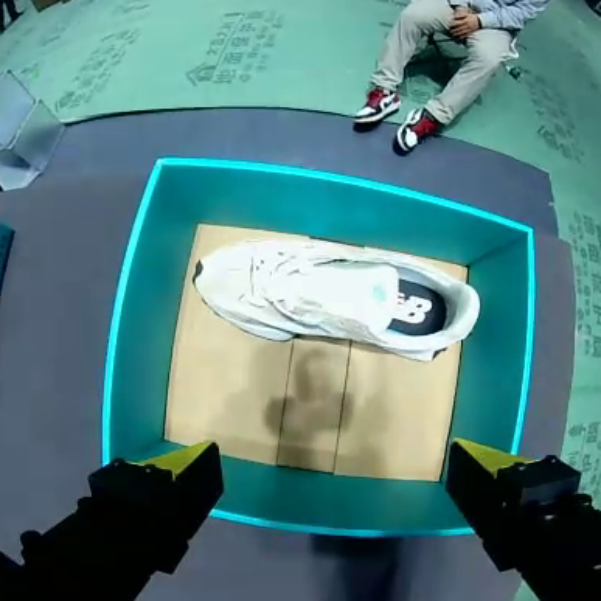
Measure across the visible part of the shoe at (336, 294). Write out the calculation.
Actual size ≈ 8.9 cm
Opposite edges: (331, 337), (344, 244)
Apparent size = √((344 - 331)² + (337 - 244)²) = 94 px
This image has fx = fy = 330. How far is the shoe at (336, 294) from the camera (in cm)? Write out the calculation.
Depth = focal length × actual size / apparent size = 330 × 8.9 / 94 = 31.2 cm
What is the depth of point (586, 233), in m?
1.376
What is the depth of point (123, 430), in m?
0.247
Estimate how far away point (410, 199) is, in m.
0.269
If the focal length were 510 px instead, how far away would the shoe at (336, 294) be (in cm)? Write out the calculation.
Depth = focal length × actual size / apparent size = 510 × 8.9 / 94 = 48.3 cm
